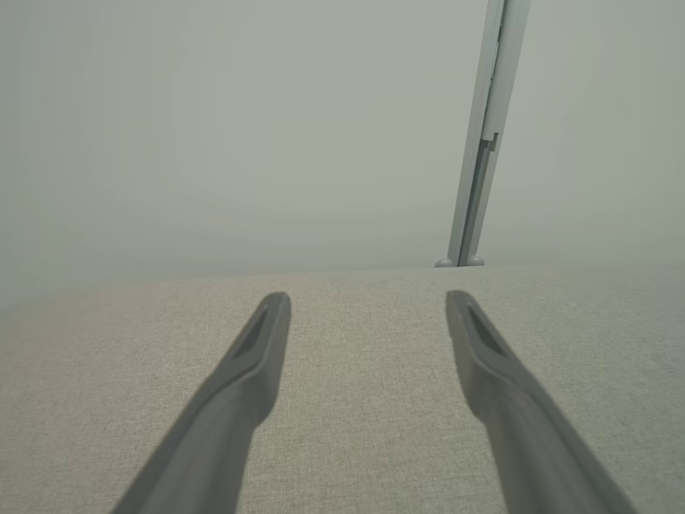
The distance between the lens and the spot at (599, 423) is 0.271m.
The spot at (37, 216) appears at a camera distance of 0.688m.
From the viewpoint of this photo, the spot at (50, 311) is 0.442m away.
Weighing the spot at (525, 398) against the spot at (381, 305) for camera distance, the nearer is the spot at (525, 398).
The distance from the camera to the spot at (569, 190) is 0.803m.
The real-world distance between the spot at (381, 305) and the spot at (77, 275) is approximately 0.614m.
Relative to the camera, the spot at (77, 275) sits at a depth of 0.742m.
